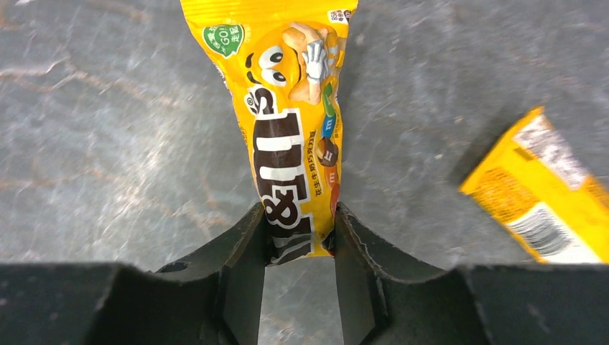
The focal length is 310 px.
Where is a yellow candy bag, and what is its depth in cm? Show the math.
Location: (531, 185)
Edges: (517, 240), (584, 167)
Size in pixels = sqrt((584 - 517)**2 + (240 - 167)**2) = 99 px
Real size ~ 5.2 cm
Distance from the camera = focal length * real size / size in pixels = 310 * 5.2 / 99 = 16.3 cm
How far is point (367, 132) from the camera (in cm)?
17.3
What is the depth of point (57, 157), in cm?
15.6
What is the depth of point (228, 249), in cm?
8.7
